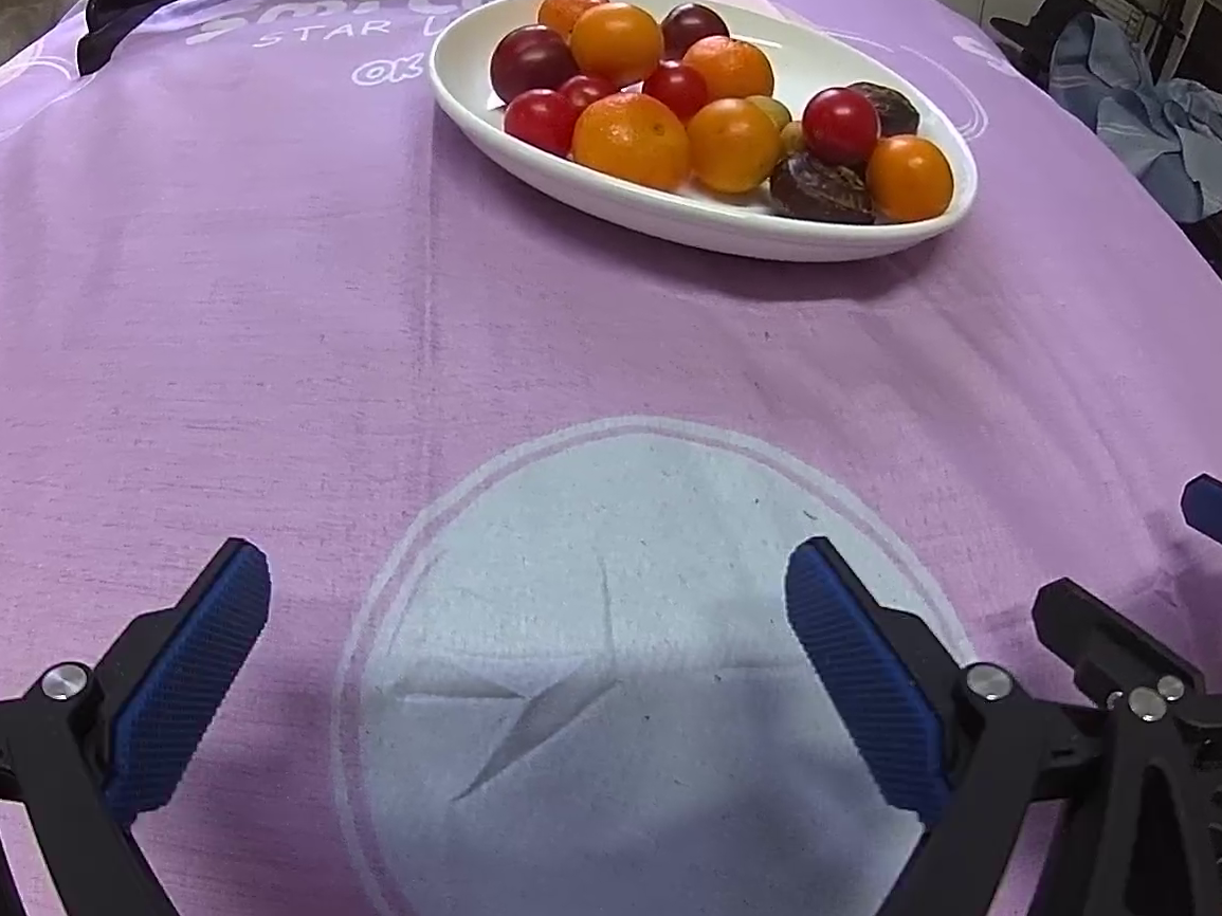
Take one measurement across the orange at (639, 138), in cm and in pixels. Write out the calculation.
Physical span ≈ 4.0 cm
Edge pixels: (578, 118), (689, 155)
Span in pixels = sqrt((689 - 578)^2 + (155 - 118)^2) = 117 px
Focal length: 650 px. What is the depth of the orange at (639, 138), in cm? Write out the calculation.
Distance from the camera = focal length * physical span / span in pixels = 650 * 4.0 / 117 = 22.2 cm
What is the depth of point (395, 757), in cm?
11.6
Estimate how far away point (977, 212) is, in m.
0.26
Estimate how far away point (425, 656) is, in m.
0.13
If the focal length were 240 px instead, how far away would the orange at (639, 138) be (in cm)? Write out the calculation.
Distance from the camera = focal length * physical span / span in pixels = 240 * 4.0 / 117 = 8.2 cm
